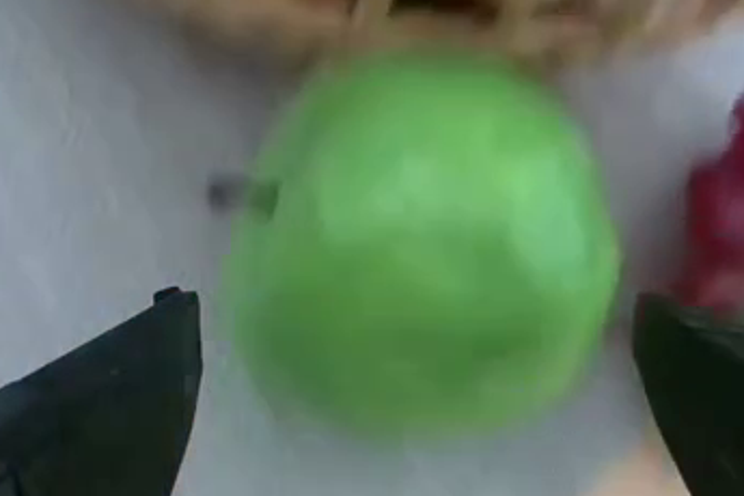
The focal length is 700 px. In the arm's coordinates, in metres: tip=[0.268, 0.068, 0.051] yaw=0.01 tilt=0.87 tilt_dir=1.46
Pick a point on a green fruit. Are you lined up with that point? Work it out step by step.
Green fruit: at (423, 266)
Going straight down, the gripper lands at: (407, 355)
Offset right in the image ≈ 0.001 m
Offset up in the image ≈ 0.013 m
Image right, in the arm's axes = (cos(yaw), sin(yaw)) = (cos(0.01), sin(0.01)) = (1.000, 0.010)
Image up, in the arm's axes = (-sin(yaw), cos(yaw)) = (-0.010, 1.000)
Move = offset right * image right + offset up * image up = 0.001 * (1.000, 0.010) + 0.013 * (-0.010, 1.000) = (0.001, 0.013) m
Goal = tip + move = (0.268, 0.068) + (0.001, 0.013) = (0.269, 0.081) m
Distance to move = sqrt(0.001^2 + 0.013^2) = 0.013 m
Lined up (within 0.02 m)? 0.013 < 0.02, so yes
